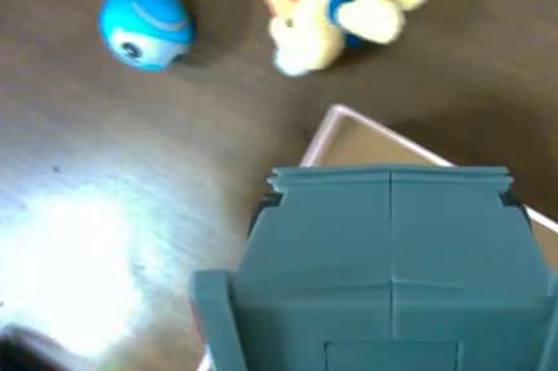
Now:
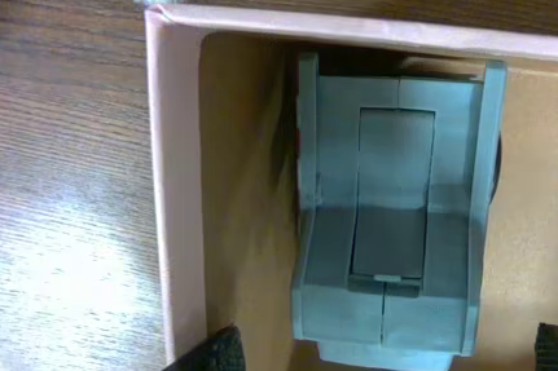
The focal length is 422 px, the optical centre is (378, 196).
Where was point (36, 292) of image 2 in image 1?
[159, 195]
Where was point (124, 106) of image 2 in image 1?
[251, 113]
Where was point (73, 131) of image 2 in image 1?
[221, 117]
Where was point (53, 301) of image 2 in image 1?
[166, 203]
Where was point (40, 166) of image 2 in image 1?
[196, 129]
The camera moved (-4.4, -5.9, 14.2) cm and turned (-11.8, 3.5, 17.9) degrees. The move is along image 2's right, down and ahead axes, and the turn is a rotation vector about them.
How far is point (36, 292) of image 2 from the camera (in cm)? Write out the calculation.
Same point in image 1: (159, 195)
Lens distortion: small
Corrected for the turn = (159, 195) rotated by (11.8, -3.5, -17.9) degrees = (121, 182)
Disparity in y = 182 − 292 = -110 px
Pixels from centre = 182 − 196 = -14 px
Depth = (focal length × move down − pixels from centre × move ahead) ÷ disparity = (422 × (-5.9) − (-14) × 14.2) ÷ (-110) = (-2489.8 − (-198.8)) ÷ (-110) = -2291 ÷ (-110) = 20.8 cm
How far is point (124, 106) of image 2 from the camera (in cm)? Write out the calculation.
Same point in image 1: (251, 113)
Lens distortion: small
Corrected for the turn = (251, 113) rotated by (11.8, -3.5, -17.9) degrees = (180, 68)
Disparity in x = 180 − 124 = 56 px
Pixels from centre = 180 − 378 = -198 px
Depth = (focal length × move right − pixels from centre × move ahead) ÷ disparity = (422 × (-4.4) − (-198) × 14.2) ÷ 56 = (-1856.8 − (-2811.6)) ÷ 56 = 954.8 ÷ 56 = 17.1 cm
